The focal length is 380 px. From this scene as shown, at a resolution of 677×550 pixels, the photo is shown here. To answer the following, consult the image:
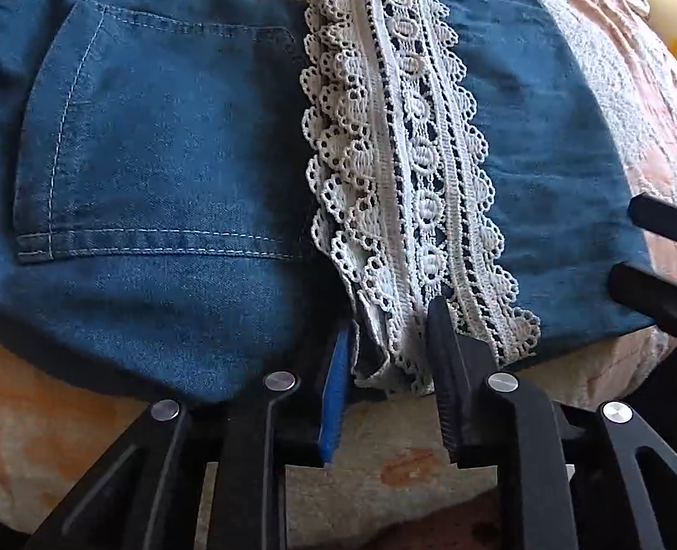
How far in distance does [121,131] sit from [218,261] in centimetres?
4.9

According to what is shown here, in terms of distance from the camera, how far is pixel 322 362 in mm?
89

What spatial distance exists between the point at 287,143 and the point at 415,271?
59mm

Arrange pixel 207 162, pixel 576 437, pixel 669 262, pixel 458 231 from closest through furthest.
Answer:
pixel 576 437 → pixel 207 162 → pixel 458 231 → pixel 669 262

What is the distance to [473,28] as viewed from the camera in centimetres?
15.4

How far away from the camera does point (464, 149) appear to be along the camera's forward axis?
135 millimetres

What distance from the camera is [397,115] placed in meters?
0.122

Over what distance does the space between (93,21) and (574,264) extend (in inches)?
8.64

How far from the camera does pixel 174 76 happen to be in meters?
0.110

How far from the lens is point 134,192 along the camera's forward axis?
9.0cm

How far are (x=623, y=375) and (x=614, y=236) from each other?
93 mm

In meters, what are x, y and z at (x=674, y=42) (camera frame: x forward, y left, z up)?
(0.862, -1.359, 0.906)

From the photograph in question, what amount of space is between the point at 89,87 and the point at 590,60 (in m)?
0.335

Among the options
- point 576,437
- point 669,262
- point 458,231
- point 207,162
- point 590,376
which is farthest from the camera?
point 669,262

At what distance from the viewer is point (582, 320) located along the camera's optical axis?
0.137m

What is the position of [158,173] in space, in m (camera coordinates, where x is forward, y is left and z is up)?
(0.095, 0.051, 0.026)

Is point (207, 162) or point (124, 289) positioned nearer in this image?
point (124, 289)

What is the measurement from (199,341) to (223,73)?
0.305 feet

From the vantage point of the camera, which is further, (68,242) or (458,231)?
(458,231)

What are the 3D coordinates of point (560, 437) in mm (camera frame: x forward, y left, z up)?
(61, -42, -34)

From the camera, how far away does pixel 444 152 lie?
0.129 metres

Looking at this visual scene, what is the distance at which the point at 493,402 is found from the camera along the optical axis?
7.3cm
